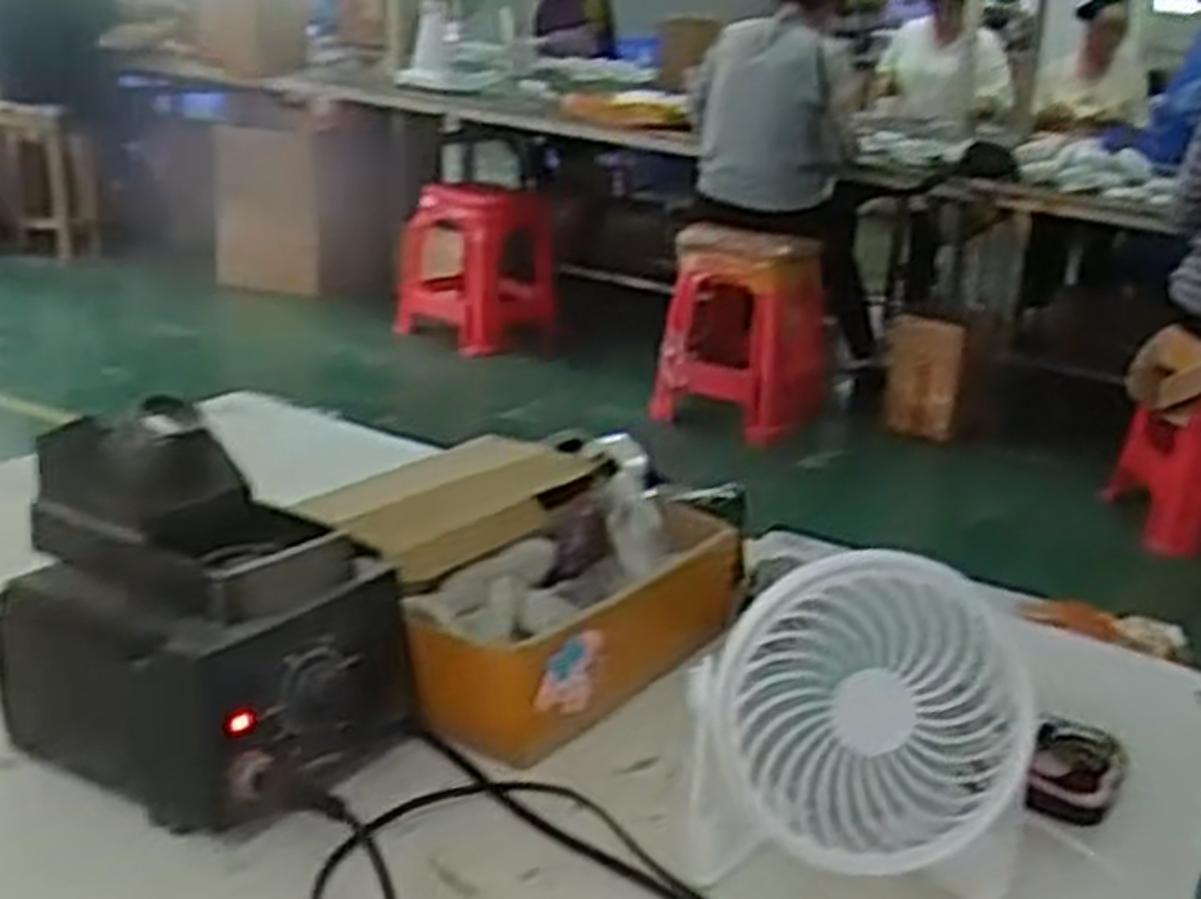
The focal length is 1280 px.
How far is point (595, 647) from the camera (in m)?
0.651
